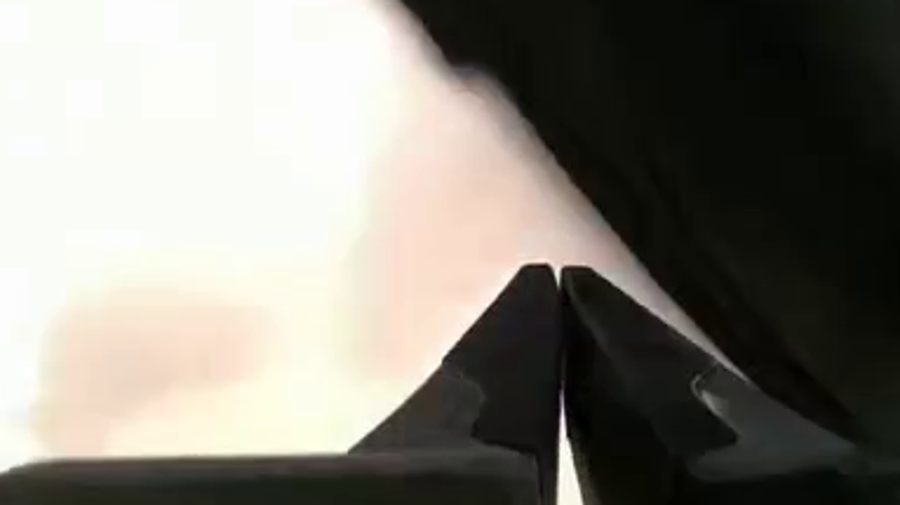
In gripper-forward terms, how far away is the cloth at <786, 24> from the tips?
8.3 cm from the fingertips.
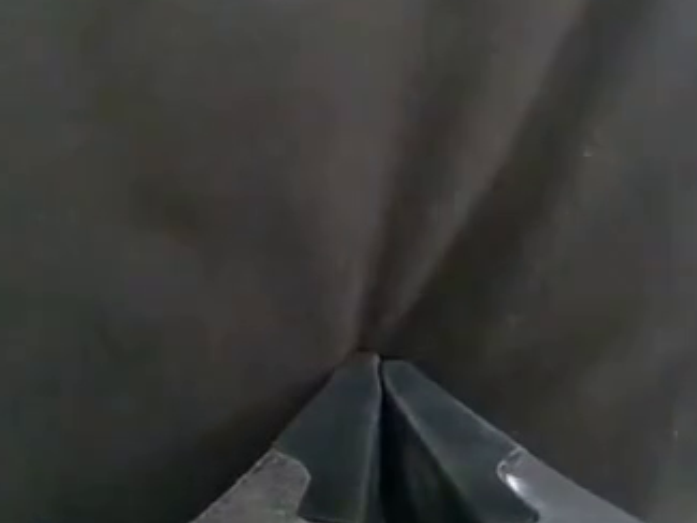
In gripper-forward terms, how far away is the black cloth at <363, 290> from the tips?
1.4 cm from the fingertips.
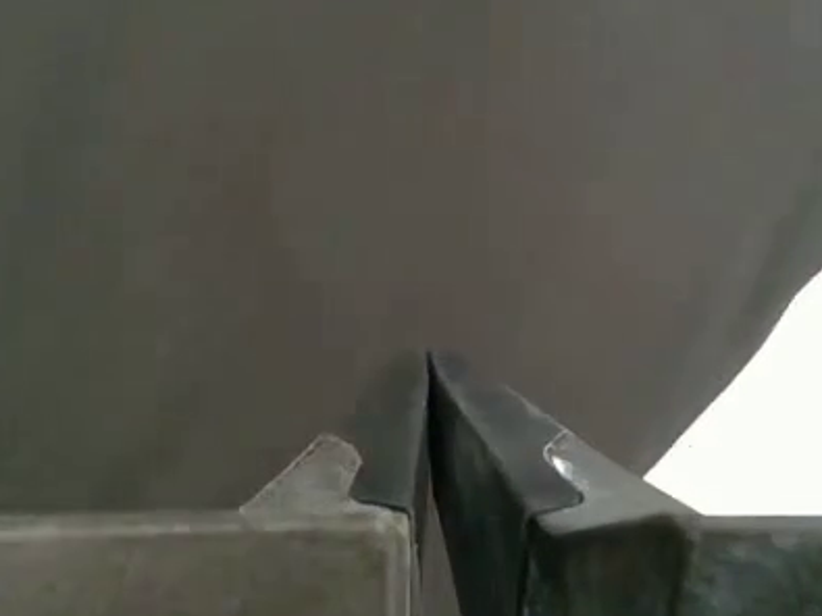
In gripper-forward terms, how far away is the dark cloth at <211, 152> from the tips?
7.3 cm from the fingertips.
